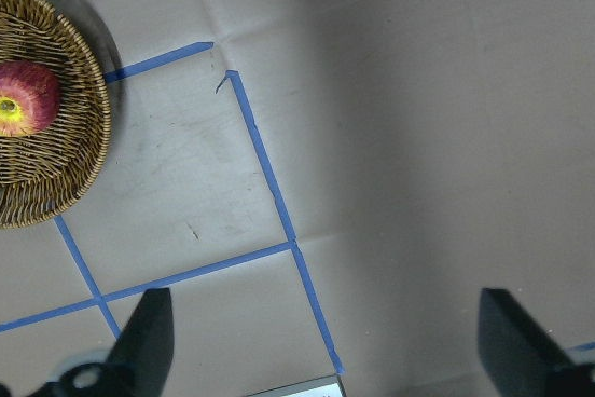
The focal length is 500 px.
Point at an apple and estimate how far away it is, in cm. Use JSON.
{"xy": [17, 95], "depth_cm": 43.4}
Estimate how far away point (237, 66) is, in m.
0.500
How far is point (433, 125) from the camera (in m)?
0.521
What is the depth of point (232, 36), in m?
0.490
